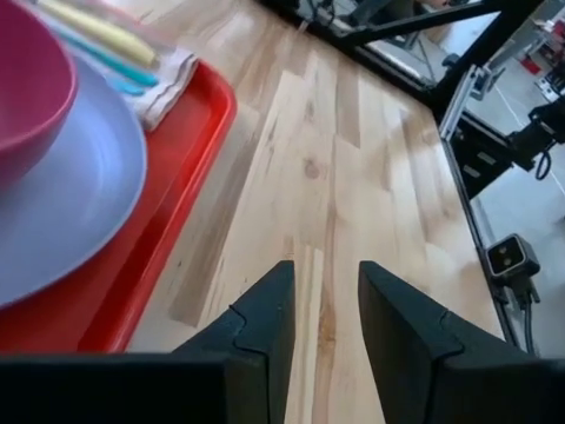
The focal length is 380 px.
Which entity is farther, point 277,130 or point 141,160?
point 277,130

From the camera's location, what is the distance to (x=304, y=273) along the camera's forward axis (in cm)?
32.0

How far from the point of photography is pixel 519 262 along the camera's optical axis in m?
0.42

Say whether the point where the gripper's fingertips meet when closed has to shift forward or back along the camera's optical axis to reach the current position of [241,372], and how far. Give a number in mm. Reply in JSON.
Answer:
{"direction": "back", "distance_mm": 60}

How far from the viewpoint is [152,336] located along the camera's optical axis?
229mm

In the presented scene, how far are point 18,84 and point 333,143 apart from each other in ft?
1.11

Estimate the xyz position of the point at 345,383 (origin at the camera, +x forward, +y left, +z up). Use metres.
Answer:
(0.270, -0.045, -0.123)

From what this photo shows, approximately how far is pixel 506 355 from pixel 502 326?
42.2 cm

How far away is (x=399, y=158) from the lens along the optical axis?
555mm

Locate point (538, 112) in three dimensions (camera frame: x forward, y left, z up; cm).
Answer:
(75.9, -52.7, 20.5)

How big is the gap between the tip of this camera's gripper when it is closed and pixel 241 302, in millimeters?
37

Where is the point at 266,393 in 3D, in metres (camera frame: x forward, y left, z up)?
(0.064, 0.003, -0.031)

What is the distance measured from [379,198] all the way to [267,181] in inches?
6.11

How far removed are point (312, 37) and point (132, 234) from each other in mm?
578

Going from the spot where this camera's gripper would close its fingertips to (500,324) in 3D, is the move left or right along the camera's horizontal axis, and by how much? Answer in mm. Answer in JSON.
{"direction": "right", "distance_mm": 229}

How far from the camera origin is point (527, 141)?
2.588ft

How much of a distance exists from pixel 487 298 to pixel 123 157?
41.0cm

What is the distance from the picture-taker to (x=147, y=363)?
0.117 ft

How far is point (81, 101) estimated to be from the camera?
0.29 meters

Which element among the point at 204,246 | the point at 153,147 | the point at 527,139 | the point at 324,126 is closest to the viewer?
the point at 204,246

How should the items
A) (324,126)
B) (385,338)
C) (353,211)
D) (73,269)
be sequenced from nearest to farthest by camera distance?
(385,338) < (73,269) < (353,211) < (324,126)

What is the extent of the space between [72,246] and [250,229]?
0.14 meters

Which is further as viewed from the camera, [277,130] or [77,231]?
[277,130]

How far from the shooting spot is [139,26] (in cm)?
39.2

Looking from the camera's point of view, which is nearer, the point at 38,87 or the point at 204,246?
the point at 38,87

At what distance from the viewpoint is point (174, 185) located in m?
0.31

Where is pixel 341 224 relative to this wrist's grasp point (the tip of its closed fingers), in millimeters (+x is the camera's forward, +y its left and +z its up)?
(278, -47, 7)
